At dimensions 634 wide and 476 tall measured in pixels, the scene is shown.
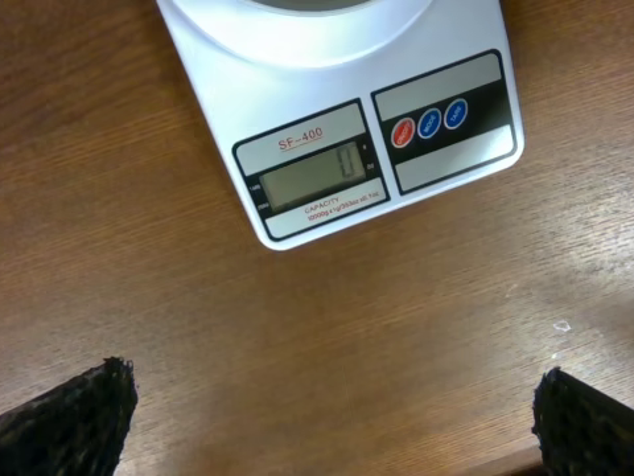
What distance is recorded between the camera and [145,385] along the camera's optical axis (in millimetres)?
268

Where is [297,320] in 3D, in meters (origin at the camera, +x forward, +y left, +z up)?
(0.261, 0.011, -0.050)

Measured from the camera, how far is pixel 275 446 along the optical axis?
0.924ft

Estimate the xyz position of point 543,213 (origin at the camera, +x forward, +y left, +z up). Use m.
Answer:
(0.251, -0.137, 0.015)

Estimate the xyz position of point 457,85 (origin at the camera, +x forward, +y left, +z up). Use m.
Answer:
(0.212, -0.071, 0.077)

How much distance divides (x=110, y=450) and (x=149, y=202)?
173mm

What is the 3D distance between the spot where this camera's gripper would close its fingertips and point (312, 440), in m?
0.21

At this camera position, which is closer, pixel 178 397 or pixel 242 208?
pixel 242 208

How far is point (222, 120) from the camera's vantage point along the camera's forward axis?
21.1 centimetres

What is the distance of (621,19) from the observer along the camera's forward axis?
22.6 centimetres

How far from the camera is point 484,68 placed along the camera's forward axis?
0.689ft

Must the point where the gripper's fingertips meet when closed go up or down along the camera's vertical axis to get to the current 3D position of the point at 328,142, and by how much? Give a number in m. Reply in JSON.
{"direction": "up", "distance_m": 0.082}

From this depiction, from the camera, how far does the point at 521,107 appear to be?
0.774ft

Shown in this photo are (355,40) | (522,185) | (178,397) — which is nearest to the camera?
(355,40)

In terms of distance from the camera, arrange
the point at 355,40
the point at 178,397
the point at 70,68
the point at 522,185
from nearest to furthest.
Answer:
the point at 355,40 < the point at 70,68 < the point at 522,185 < the point at 178,397

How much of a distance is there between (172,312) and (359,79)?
0.17 m

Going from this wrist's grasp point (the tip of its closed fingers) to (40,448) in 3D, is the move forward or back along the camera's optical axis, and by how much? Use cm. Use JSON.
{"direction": "back", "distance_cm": 2.6}

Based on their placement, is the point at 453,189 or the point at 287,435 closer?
the point at 453,189

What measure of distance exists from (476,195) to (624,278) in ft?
0.39

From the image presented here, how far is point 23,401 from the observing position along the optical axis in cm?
26.7

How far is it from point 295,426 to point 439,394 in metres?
0.10

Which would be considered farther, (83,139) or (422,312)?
(422,312)

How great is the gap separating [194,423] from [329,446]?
88 millimetres

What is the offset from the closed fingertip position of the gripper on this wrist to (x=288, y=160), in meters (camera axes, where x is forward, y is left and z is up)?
(0.124, 0.019, 0.073)

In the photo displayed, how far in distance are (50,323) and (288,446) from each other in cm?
16.3

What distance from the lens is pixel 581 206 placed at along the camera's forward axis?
0.25 metres

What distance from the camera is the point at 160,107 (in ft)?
0.76
